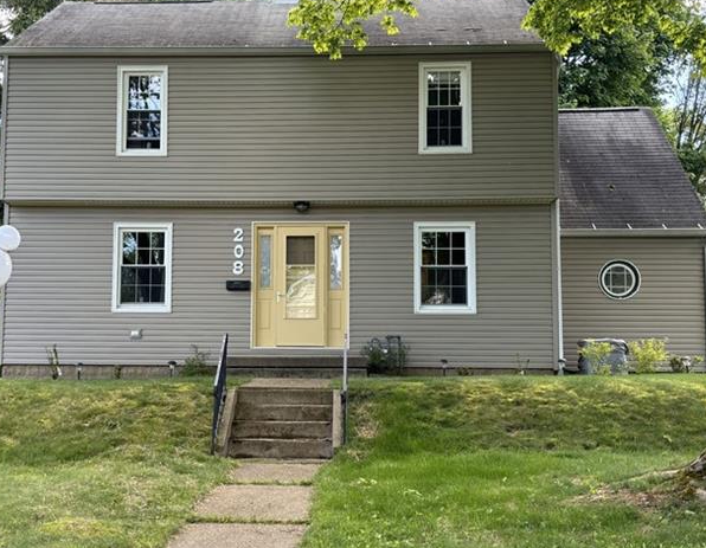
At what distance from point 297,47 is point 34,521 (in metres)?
10.1

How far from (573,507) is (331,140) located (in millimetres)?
9013

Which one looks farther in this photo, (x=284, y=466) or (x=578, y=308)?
(x=578, y=308)

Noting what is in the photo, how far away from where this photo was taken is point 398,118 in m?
13.9

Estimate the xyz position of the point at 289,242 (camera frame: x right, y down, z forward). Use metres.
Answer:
(-1.12, -0.56, 13.81)

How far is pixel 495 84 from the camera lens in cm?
1395

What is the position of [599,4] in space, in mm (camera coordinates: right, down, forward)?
(3268, -3593, 10972)

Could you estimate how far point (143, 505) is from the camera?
652cm

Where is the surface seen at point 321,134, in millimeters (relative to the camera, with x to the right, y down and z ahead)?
(-565, -2434, 13870)

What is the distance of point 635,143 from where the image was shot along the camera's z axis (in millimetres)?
19050

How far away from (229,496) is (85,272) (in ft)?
25.0

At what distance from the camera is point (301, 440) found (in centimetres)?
958

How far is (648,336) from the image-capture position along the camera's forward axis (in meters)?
16.1

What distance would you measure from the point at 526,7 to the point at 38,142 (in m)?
9.68

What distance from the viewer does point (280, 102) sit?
1395cm

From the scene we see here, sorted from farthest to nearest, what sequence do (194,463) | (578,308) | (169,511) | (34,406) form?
(578,308), (34,406), (194,463), (169,511)

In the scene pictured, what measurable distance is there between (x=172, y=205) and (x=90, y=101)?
2.41 m

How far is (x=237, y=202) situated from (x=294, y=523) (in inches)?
328

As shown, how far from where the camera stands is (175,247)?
13672 millimetres

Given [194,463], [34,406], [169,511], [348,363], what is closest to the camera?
[169,511]

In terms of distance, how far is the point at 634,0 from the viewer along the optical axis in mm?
11060

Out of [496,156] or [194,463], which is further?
[496,156]

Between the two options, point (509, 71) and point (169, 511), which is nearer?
point (169, 511)
